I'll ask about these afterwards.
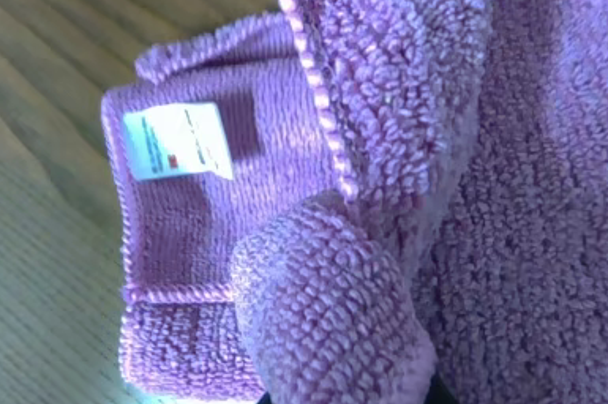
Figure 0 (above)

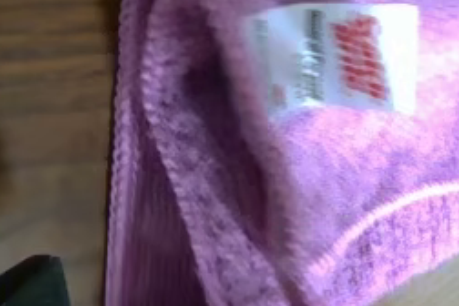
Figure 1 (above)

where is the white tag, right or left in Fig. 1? Right
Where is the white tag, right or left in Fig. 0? Left
